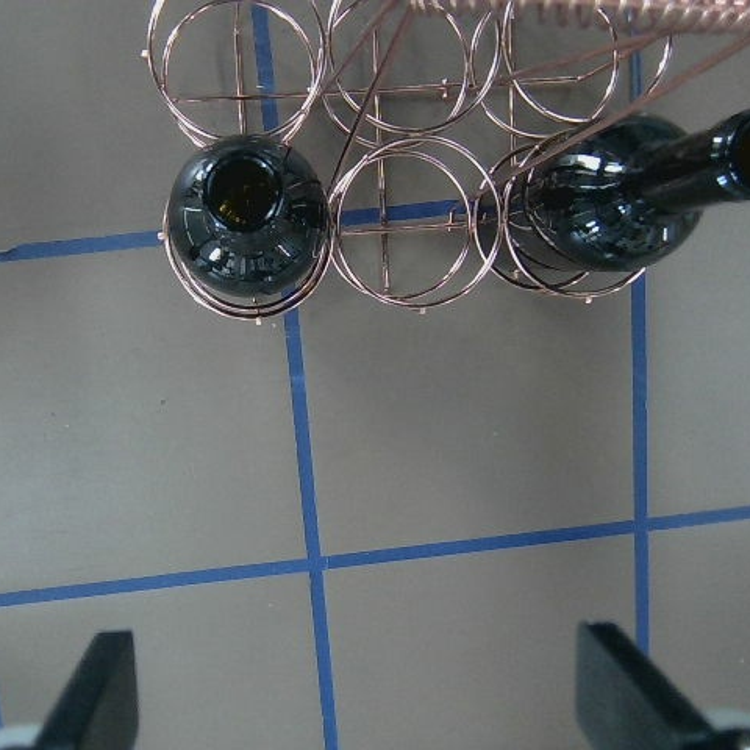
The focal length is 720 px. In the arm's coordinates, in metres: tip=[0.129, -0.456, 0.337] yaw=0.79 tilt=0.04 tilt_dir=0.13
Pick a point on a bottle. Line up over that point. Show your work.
Bottle: at (247, 211)
Where the gripper would land: (300, 401)
Error right in the picture ≈ -0.024 m
Error up in the picture ≈ 0.103 m
Picture right, in the arm's axes = (cos(yaw), sin(yaw)) = (cos(0.79), sin(0.79)) = (0.704, 0.710)
Picture up, in the arm's axes = (-sin(yaw), cos(yaw)) = (-0.710, 0.704)
Move = error right × picture right + error up × picture up = -0.024 × (0.704, 0.710) + 0.103 × (-0.710, 0.704) = (-0.090, 0.055) m
New position = tip + move = (0.129, -0.456) + (-0.090, 0.055) = (0.039, -0.401) m
Length of the move = √((-0.090)² + 0.055²) = 0.105 m
Already lined up (within 0.02 m)? 0.105 ≥ 0.02, so no
